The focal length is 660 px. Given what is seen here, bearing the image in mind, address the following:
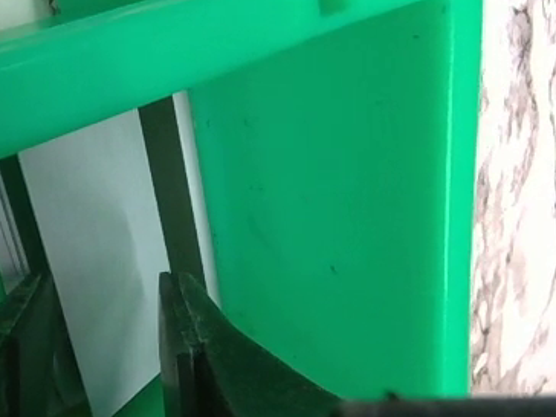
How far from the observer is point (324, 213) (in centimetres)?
15.2

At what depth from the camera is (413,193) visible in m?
0.133

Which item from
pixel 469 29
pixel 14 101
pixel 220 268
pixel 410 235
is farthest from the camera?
pixel 220 268

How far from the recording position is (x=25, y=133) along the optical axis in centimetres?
6.5

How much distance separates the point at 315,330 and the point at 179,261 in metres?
0.041

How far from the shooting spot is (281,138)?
0.153m

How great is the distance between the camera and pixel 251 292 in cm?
18.7

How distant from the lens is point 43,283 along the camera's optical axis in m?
0.127

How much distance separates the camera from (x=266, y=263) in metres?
0.177

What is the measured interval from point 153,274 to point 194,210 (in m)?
0.021

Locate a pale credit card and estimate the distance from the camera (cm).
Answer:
[96,206], 15.5 cm

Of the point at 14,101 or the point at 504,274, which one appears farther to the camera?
the point at 504,274

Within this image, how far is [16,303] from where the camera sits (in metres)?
0.111

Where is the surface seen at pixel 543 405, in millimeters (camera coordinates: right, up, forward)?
(13, -10, 38)

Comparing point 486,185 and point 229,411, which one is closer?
point 229,411

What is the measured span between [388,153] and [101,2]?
6.3cm

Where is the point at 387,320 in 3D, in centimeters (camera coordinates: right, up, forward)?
(2.3, -2.4, 15.1)

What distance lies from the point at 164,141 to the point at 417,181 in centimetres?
6.7
